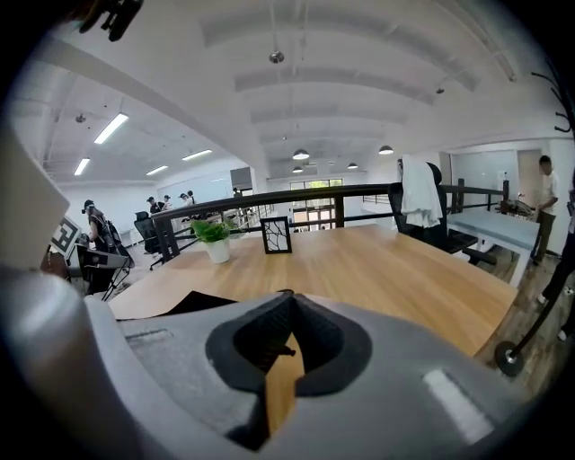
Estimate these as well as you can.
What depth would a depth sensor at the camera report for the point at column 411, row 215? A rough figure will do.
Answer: around 22 inches
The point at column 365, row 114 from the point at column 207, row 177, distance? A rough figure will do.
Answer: around 243 inches
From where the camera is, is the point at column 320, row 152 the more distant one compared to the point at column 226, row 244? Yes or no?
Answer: yes
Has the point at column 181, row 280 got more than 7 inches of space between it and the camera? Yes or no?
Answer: yes
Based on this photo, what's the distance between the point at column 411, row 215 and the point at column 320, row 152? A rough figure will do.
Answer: around 249 inches
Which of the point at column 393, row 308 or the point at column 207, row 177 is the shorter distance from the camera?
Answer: the point at column 393, row 308
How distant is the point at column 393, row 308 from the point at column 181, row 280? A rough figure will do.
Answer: around 24 inches
